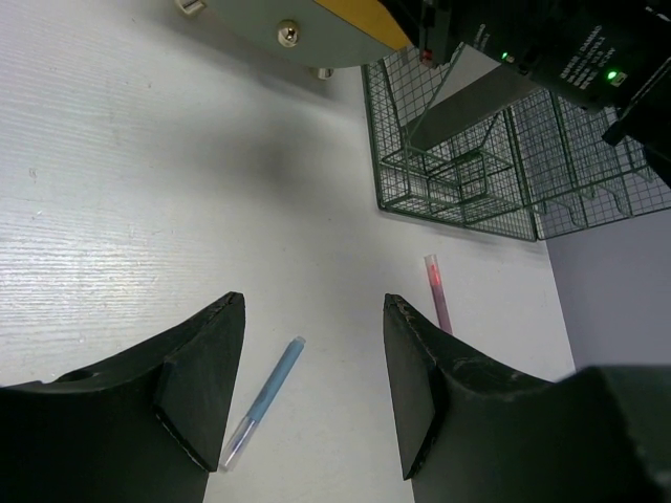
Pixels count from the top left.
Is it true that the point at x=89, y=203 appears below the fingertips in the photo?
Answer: no
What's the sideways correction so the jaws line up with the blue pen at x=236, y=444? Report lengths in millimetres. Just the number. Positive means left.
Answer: 65
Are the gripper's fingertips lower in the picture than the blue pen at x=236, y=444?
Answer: no
